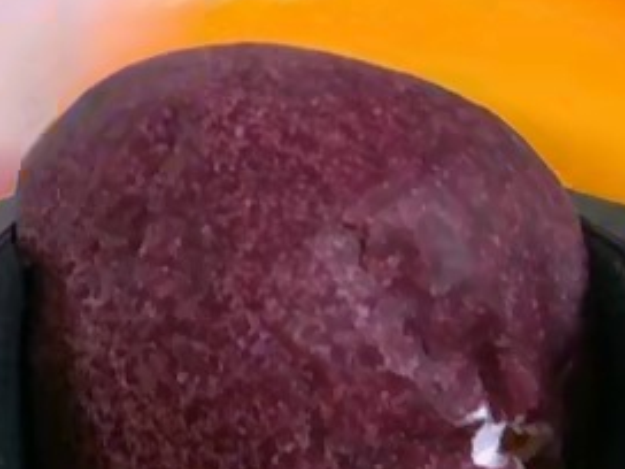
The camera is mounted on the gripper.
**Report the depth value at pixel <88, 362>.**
7.3 cm

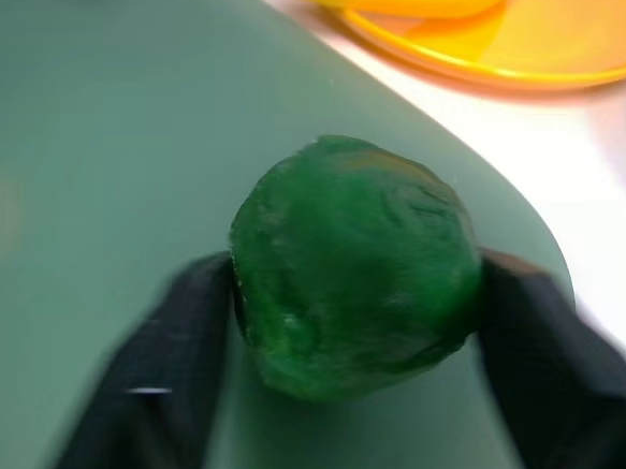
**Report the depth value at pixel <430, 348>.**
7.7 cm

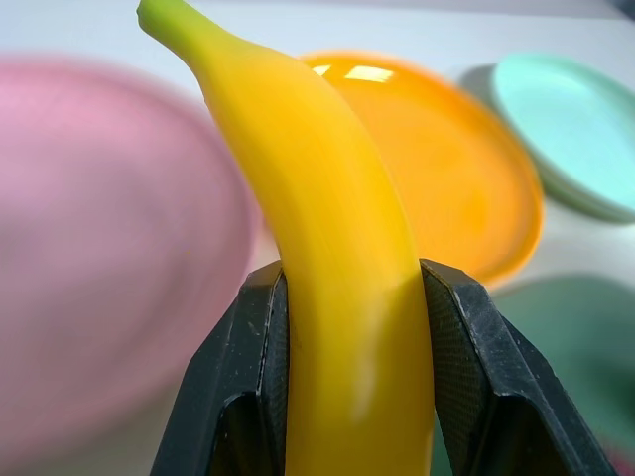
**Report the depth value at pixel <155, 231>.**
19.2 cm

